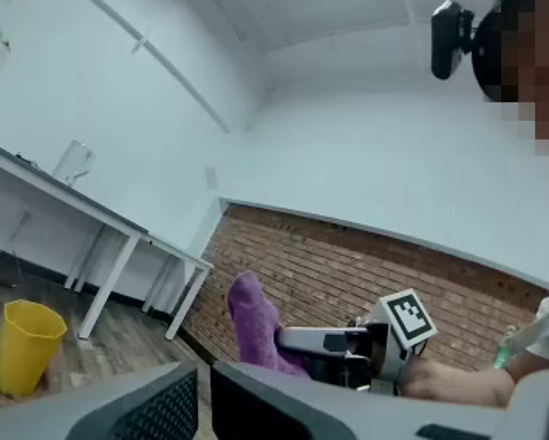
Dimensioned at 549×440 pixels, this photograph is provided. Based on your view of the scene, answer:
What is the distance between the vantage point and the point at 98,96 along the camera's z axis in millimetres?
1358

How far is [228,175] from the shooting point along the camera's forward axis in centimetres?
253.6

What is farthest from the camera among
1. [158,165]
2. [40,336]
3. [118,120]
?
[158,165]

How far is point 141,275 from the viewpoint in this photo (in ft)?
6.27

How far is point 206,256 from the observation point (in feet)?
7.46

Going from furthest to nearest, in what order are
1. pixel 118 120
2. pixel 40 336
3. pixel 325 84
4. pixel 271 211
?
1. pixel 325 84
2. pixel 271 211
3. pixel 118 120
4. pixel 40 336

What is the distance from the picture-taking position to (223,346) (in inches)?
67.00

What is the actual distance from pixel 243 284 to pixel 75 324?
4.764ft

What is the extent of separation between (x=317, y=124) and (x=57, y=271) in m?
2.67

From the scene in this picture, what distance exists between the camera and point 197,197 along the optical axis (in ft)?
7.51

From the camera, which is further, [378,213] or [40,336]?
[378,213]

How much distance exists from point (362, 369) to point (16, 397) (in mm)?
1003

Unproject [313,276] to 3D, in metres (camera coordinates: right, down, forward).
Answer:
(0.292, 0.406, 1.731)

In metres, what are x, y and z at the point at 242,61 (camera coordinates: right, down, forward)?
(-0.271, -1.828, 2.482)

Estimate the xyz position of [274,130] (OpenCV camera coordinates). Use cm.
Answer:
(2.6, -96.1, 255.0)

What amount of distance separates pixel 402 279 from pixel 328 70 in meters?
2.32

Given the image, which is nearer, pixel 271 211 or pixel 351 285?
pixel 351 285

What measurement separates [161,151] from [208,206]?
76.4cm

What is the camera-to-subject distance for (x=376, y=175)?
178.9 centimetres

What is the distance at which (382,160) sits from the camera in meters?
1.83

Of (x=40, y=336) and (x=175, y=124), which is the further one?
(x=175, y=124)

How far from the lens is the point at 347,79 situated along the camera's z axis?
2.45 meters

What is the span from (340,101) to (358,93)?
0.18 metres
